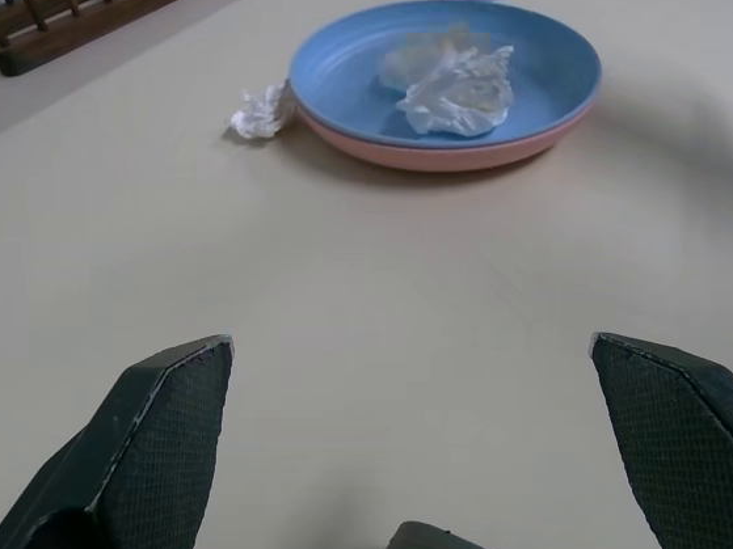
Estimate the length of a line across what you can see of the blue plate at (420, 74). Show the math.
True size ≈ 18.7 cm
Edge pixels: (290, 74), (599, 74)
Apparent size = 599 - 290 = 309 px
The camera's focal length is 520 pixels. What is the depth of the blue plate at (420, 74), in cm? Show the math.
Depth = focal length · true size / apparent size = 520 · 18.7 / 309 = 31.5 cm
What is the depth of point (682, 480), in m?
0.074
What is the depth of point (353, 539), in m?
0.157
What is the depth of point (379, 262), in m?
0.243
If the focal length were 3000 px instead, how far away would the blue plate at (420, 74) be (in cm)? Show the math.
Depth = focal length · true size / apparent size = 3000 · 18.7 / 309 = 181.6 cm
